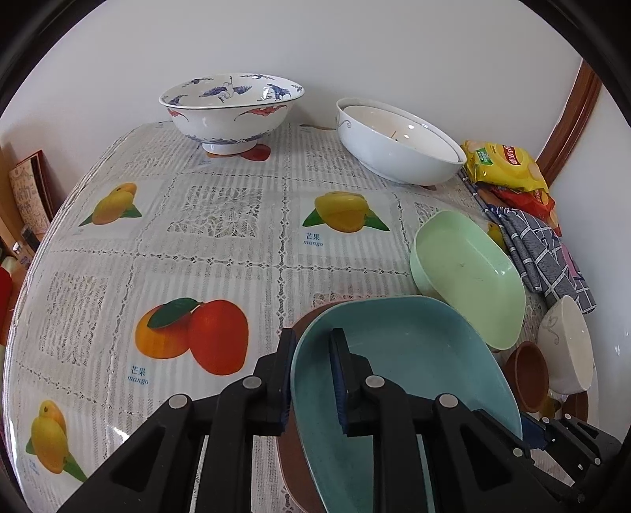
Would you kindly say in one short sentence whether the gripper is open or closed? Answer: The gripper appears to be open, with a gap between its two black fingers.
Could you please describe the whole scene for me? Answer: Several bowls and dishes in white, green, blue and brown sit on a pale cloth printed with text and fruit. Yellow and red packets and a dark patterned cloth lie along the right side, near a white wall. Black gripper fingers reach in from the bottom, in front of a blue-green dish.
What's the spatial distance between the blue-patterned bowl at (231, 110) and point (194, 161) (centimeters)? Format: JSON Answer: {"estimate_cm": 9.4}
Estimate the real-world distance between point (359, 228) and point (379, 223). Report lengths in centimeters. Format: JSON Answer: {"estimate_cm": 2.6}
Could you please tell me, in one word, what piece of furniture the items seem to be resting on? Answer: Table
